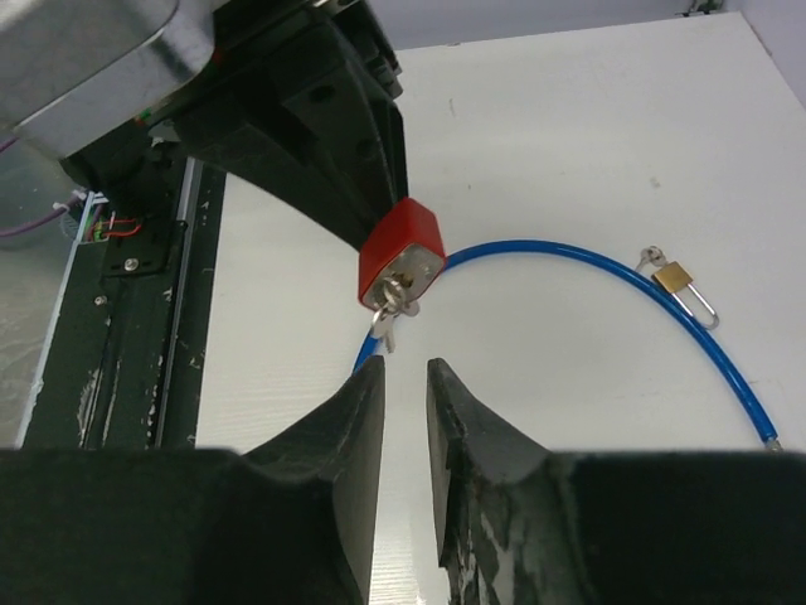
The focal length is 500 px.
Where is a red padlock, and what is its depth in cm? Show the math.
Location: (404, 251)
Edge pixels: (366, 305), (434, 214)
Span in pixels = √((434 − 366)² + (305 − 214)²) = 114 px
Physical span ≈ 4.1 cm
Distance = focal length × physical span / span in pixels = 500 × 4.1 / 114 = 18.0 cm
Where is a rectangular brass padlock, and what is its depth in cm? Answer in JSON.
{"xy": [673, 277], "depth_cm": 47.9}
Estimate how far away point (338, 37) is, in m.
0.131
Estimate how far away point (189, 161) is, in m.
0.614
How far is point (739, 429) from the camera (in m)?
0.419
